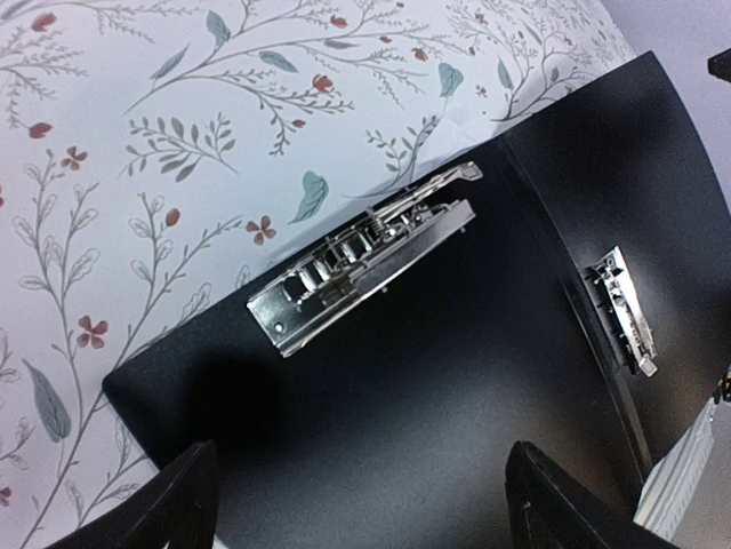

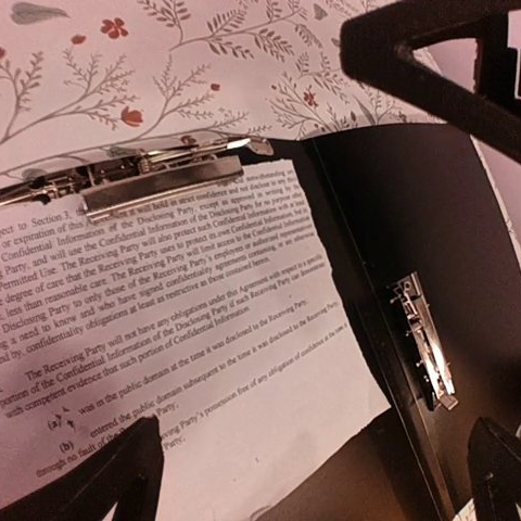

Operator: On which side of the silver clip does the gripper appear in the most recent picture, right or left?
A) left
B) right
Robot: A
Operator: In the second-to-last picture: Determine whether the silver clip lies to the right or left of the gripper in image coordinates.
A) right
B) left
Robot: A
